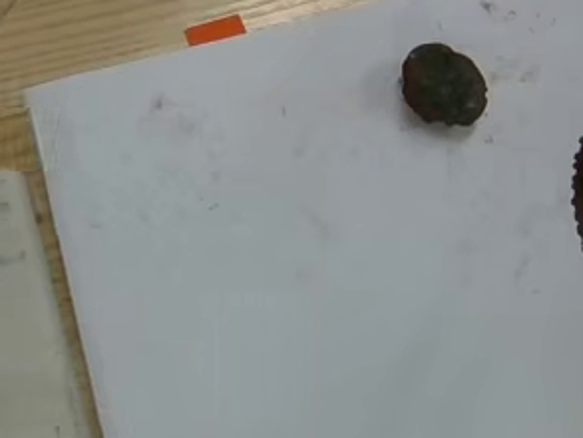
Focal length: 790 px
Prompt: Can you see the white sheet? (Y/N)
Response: Y

